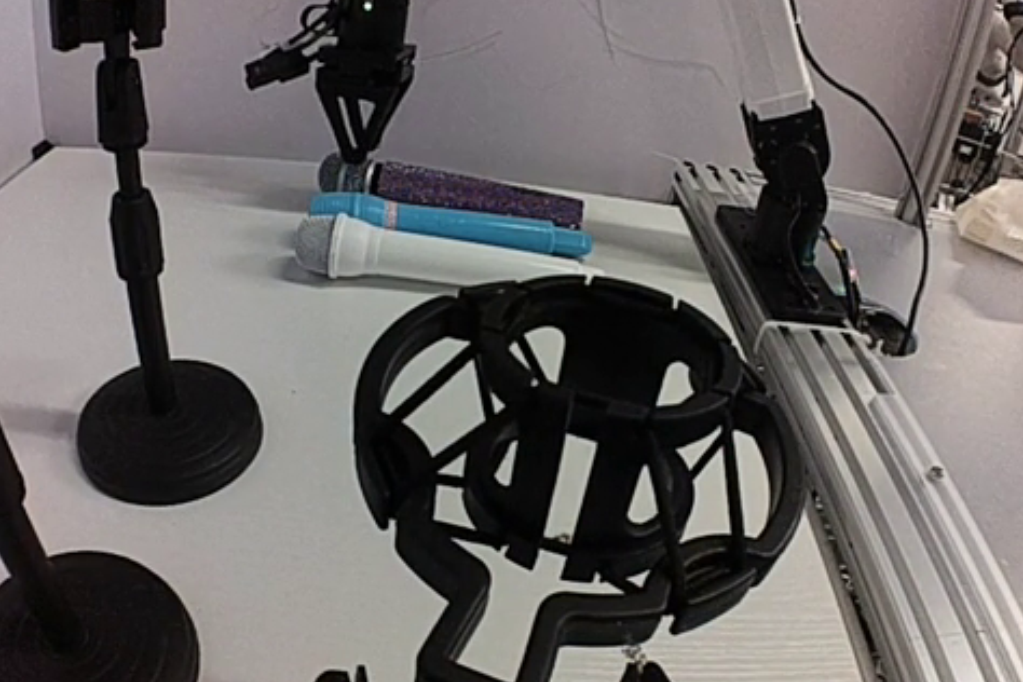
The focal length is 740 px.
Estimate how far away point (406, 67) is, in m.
0.592
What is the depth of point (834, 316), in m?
0.565
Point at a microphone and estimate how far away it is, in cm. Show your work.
Location: (339, 247)
Edges: (296, 244), (582, 264)
Apparent size = √((582 − 296)² + (264 − 244)²) = 287 px
Real size ≈ 21.7 cm
Depth = focal length × real size / apparent size = 740 × 21.7 / 287 = 56.0 cm
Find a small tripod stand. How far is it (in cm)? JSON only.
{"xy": [171, 430], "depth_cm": 37.4}
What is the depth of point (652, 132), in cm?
76.7
